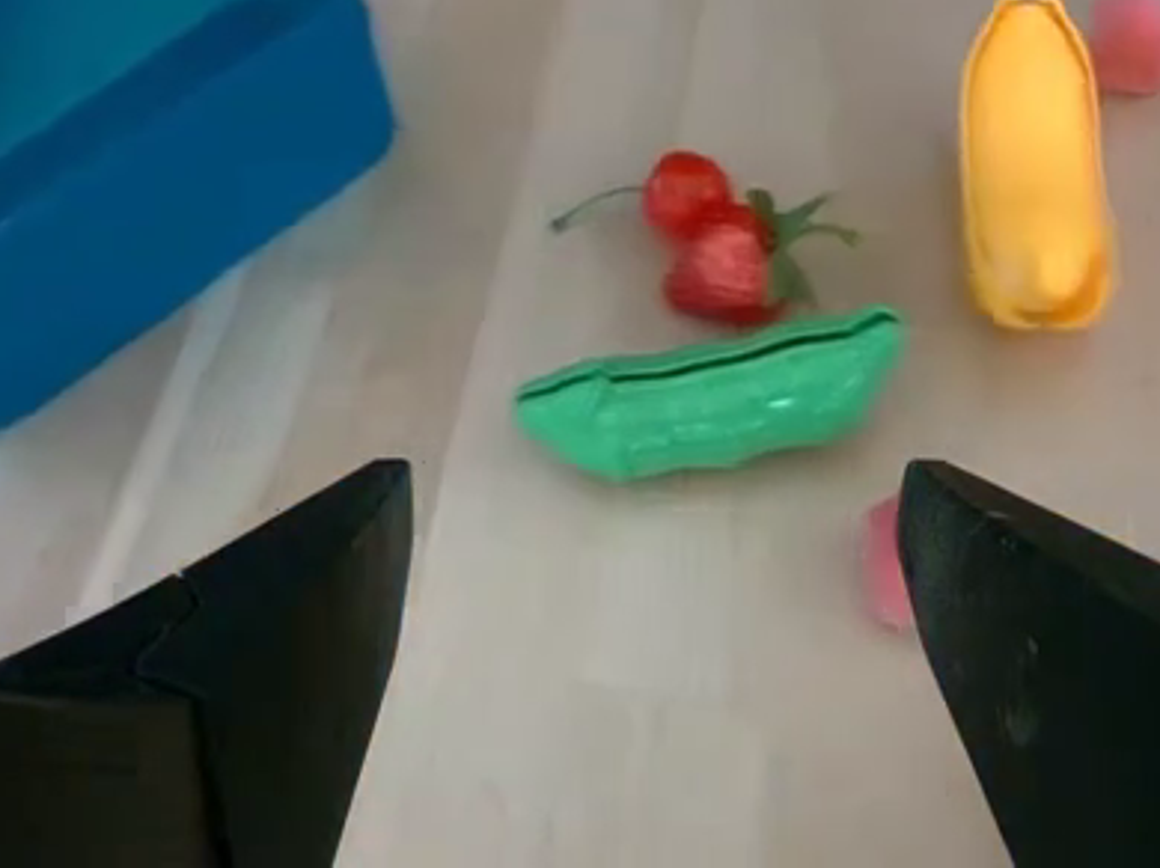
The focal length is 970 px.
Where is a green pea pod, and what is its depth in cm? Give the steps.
Location: (706, 405)
Edges: (533, 438), (889, 368)
Apparent span = sqrt((889 - 533)^2 + (438 - 368)^2) = 363 px
Real span: about 8.4 cm
Distance from the camera = focal length * real span / apparent span = 970 * 8.4 / 363 = 22.4 cm
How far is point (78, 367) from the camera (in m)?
0.289
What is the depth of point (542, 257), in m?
0.280
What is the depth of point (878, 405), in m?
0.241
